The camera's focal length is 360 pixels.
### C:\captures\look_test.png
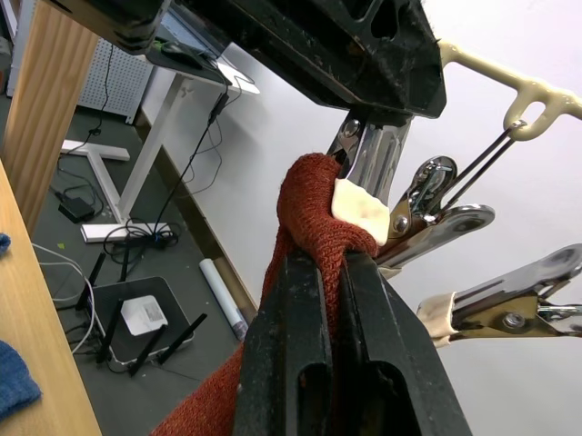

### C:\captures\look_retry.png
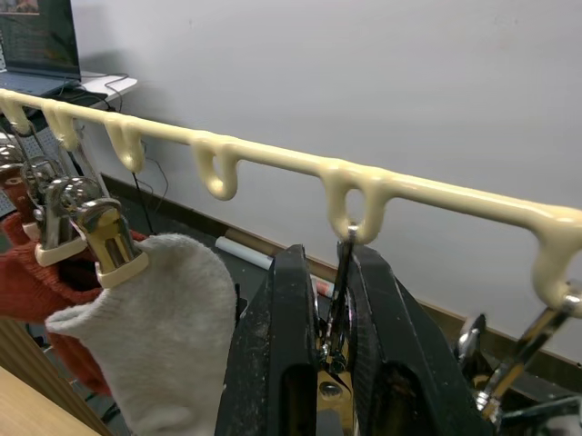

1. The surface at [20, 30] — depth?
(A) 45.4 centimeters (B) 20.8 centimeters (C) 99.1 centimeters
(C) 99.1 centimeters
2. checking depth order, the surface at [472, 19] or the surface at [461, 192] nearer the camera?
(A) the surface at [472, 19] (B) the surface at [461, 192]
(B) the surface at [461, 192]
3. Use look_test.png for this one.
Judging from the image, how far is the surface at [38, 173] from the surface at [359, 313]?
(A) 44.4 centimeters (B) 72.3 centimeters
(A) 44.4 centimeters
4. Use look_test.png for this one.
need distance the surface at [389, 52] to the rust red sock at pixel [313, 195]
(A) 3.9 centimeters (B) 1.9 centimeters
(A) 3.9 centimeters
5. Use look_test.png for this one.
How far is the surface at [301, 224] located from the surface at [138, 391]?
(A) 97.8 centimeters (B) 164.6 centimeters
(A) 97.8 centimeters
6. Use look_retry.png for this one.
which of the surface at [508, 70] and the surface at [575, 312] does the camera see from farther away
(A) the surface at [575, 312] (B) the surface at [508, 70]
(B) the surface at [508, 70]
